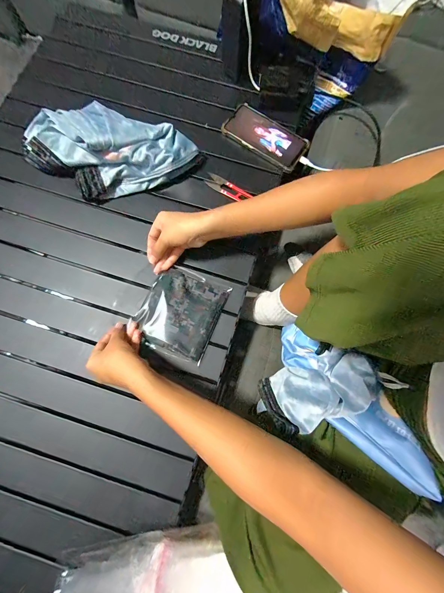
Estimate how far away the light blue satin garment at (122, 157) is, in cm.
45.9
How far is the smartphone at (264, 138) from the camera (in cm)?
50.8
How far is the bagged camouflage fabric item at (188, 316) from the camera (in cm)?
42.0
